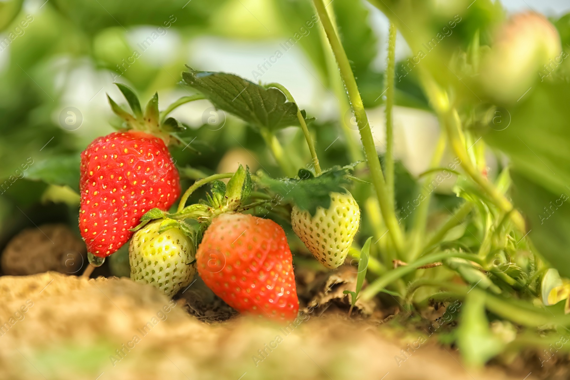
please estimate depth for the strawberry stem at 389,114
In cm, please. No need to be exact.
20 cm
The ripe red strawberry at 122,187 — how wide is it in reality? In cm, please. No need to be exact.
3 cm
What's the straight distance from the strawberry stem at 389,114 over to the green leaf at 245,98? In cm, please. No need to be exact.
5 cm
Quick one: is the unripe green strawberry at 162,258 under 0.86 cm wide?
no
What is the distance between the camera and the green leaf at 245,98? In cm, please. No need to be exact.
18 cm
